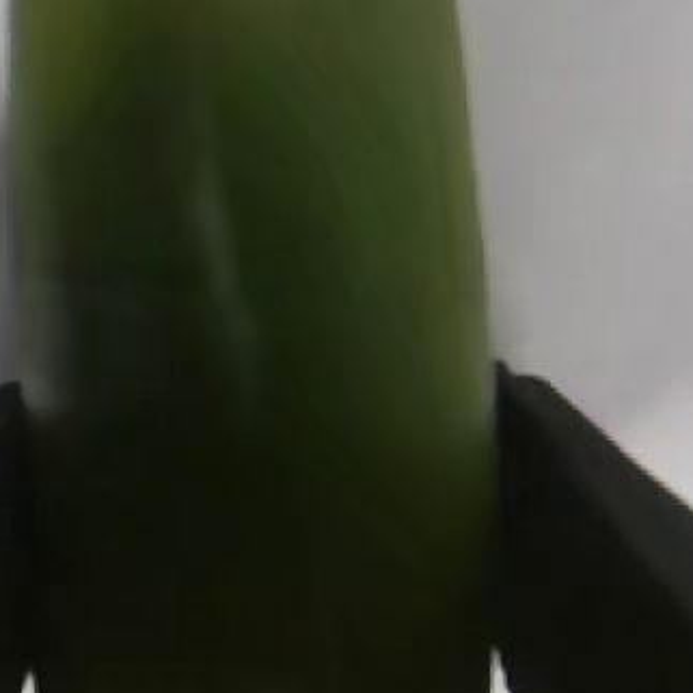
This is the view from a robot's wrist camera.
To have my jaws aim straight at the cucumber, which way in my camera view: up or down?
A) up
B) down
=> A
